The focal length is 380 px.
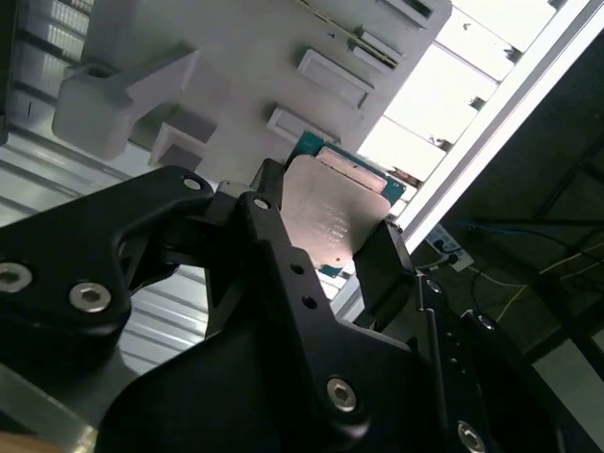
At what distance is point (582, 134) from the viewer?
1.107 m

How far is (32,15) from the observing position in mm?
272

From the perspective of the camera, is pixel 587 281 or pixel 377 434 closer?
pixel 377 434

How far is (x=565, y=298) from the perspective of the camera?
144.7 cm

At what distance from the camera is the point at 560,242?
1307 millimetres

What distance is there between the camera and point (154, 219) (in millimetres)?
88

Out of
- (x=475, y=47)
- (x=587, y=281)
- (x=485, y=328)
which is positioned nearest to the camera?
(x=485, y=328)

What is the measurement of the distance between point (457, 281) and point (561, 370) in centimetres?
60.9

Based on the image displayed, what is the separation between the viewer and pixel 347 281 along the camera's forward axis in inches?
15.65

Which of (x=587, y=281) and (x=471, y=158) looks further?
(x=587, y=281)

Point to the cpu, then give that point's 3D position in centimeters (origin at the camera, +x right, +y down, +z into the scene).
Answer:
[333, 213], at (1.2, -0.5, 14.9)

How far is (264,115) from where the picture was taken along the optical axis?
0.300 meters

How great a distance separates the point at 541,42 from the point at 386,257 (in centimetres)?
24.2

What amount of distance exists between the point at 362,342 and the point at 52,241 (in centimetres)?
6.5

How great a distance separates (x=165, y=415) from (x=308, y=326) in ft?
0.093

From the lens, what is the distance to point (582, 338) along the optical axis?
44.40 inches

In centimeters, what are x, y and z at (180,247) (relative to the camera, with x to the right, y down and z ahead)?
(-3.3, 0.6, 10.2)

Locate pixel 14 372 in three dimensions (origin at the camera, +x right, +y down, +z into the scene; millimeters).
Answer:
(-41, 21, 54)
